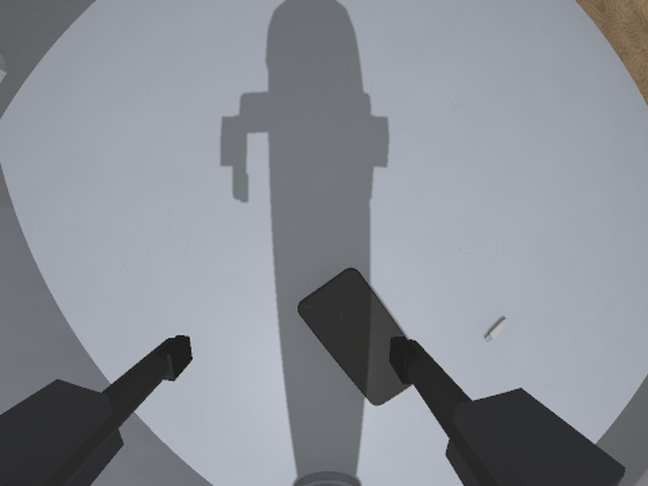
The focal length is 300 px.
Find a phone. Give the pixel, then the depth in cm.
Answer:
(356, 333), 28.2 cm

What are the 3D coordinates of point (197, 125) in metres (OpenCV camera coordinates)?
(-0.134, -0.123, 0.280)

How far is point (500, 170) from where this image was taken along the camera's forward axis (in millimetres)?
285

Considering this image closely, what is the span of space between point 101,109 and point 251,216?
0.252 m

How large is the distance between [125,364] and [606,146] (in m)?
0.721

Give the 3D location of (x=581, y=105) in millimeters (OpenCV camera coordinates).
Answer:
(370, -190, 283)

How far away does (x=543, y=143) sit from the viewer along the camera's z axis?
284 mm

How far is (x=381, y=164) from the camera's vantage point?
28.4 centimetres

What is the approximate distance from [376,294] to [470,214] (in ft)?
0.423

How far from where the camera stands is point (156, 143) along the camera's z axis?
0.919ft

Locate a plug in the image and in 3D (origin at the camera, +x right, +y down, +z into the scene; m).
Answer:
(496, 329), at (0.191, 0.097, 0.286)

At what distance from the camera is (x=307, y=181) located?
284mm

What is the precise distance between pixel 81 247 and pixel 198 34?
297 mm

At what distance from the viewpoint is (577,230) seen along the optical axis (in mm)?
289

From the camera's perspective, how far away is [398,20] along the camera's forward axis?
0.909 ft

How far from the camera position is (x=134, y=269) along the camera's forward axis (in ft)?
0.937
